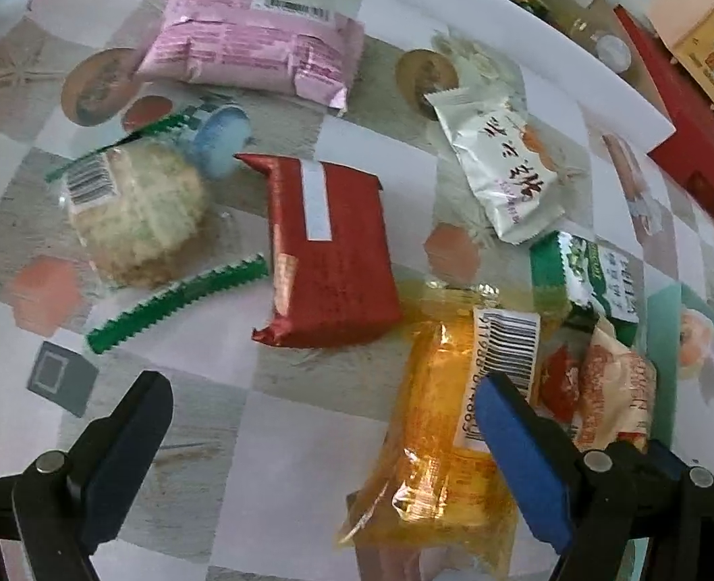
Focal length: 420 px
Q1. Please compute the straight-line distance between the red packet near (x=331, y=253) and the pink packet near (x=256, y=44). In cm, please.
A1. I get 9.7 centimetres.

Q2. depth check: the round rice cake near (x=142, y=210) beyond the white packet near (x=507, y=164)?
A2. no

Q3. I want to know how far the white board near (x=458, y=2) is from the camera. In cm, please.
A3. About 25.0 centimetres from the camera.

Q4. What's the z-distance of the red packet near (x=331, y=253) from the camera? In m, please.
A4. Depth: 0.140 metres.

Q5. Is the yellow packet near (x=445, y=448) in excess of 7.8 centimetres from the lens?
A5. yes

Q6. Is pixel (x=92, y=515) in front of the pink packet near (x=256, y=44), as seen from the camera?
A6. yes

